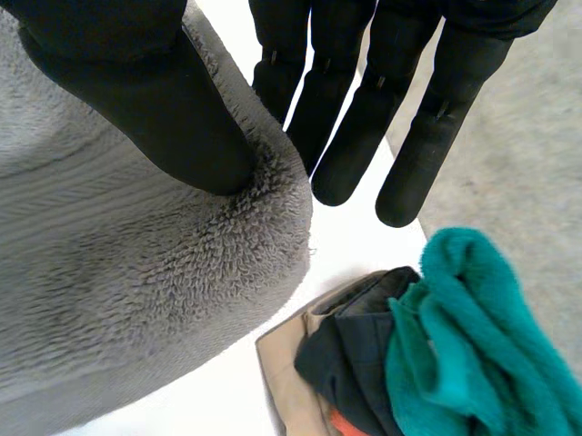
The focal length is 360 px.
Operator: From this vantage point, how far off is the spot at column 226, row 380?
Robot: About 29.5 centimeters.
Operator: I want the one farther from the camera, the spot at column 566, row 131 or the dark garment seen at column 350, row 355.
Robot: The spot at column 566, row 131.
